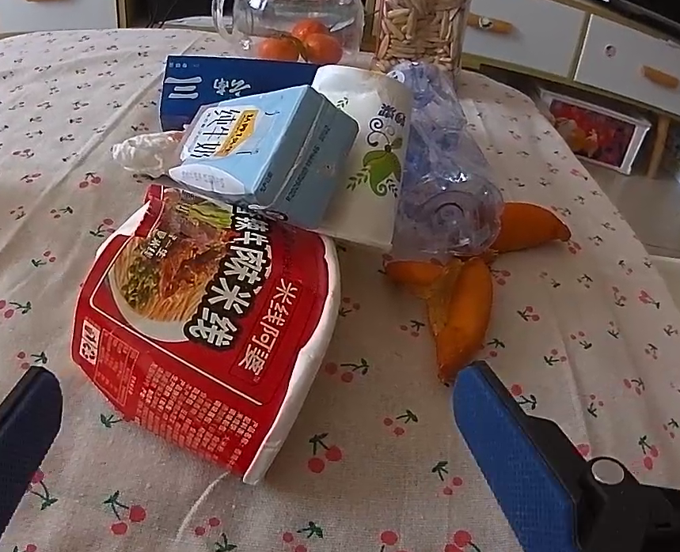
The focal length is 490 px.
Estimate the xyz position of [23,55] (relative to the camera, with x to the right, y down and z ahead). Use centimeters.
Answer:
(-36.3, -25.6, 43.8)

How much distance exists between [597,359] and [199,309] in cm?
20.1

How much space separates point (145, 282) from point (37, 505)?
0.307 ft

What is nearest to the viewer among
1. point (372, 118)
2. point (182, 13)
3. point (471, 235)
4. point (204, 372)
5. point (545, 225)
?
point (204, 372)

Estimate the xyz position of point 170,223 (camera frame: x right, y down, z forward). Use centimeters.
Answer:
(-6.6, -2.0, 18.2)

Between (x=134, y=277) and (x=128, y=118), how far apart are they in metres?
0.237

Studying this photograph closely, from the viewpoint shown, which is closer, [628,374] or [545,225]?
[628,374]

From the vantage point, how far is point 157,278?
163 mm

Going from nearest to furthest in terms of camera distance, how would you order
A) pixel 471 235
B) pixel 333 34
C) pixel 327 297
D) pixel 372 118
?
pixel 327 297 → pixel 372 118 → pixel 471 235 → pixel 333 34

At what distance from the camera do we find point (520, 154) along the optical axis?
1.280ft

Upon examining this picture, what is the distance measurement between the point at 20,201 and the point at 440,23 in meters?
0.392

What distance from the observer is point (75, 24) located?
892mm

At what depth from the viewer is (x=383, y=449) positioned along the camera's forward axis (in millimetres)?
183

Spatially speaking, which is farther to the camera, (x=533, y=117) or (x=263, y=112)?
(x=533, y=117)

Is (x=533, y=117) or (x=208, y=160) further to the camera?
(x=533, y=117)

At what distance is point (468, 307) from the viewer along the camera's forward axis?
224 millimetres

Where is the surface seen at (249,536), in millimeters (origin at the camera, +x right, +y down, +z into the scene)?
(-27, 90, 149)

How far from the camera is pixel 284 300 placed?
0.177 metres

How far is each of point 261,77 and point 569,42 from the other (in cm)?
93.8

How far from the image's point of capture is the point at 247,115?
0.218 meters

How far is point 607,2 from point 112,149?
3.818ft

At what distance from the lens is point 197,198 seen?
209 mm

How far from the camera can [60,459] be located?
152mm
